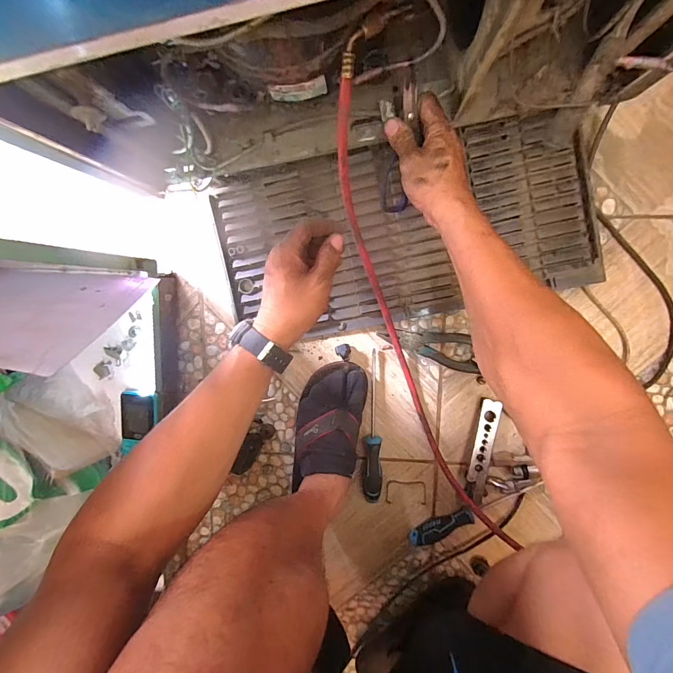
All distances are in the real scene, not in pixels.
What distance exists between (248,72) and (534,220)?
0.413 metres

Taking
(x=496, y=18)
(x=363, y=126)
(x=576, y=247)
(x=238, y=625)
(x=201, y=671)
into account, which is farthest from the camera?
(x=576, y=247)

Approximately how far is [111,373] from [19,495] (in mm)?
173

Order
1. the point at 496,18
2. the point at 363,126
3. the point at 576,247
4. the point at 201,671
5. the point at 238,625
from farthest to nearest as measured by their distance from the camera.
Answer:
the point at 576,247 → the point at 363,126 → the point at 496,18 → the point at 238,625 → the point at 201,671

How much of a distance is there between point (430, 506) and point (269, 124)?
63.5 centimetres

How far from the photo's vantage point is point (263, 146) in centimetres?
46.0

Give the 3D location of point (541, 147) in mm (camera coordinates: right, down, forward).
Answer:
(288, -266, 500)

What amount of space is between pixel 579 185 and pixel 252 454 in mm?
626

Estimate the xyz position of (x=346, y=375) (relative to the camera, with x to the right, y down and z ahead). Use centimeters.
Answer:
(1.7, 6.2, 56.2)

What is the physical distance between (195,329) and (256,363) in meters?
0.314

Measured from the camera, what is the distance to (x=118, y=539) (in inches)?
10.98

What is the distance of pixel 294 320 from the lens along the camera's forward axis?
1.148ft

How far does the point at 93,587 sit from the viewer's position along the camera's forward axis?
253 mm

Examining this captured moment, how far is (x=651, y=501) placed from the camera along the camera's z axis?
0.210 metres

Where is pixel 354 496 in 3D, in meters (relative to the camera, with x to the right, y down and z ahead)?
(0.032, 0.280, 0.623)

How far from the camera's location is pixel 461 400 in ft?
1.910

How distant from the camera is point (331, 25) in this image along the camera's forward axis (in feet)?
0.880

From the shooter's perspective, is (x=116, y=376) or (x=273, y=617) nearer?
(x=273, y=617)

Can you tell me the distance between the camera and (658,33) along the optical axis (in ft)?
1.109

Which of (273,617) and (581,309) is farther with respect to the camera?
(581,309)

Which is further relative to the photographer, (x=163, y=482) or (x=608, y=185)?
(x=608, y=185)

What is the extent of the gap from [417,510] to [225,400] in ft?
1.463

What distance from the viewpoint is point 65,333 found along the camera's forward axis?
0.368 metres
